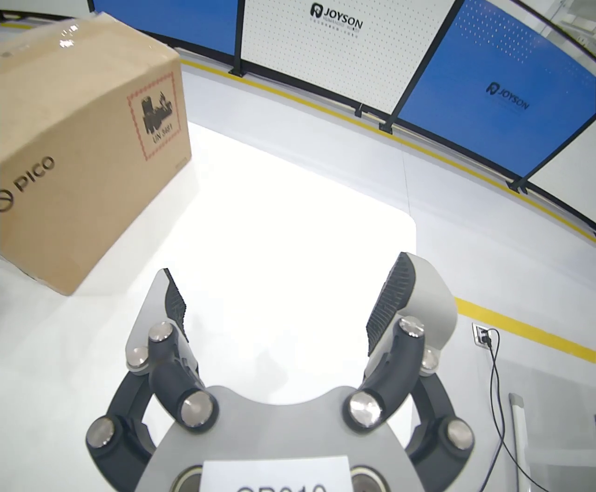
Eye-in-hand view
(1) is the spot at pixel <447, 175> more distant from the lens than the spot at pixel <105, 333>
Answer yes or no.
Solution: Yes.
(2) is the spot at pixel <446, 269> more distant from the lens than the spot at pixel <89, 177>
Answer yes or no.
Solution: Yes.
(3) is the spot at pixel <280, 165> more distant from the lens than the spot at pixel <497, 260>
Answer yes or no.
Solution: No.
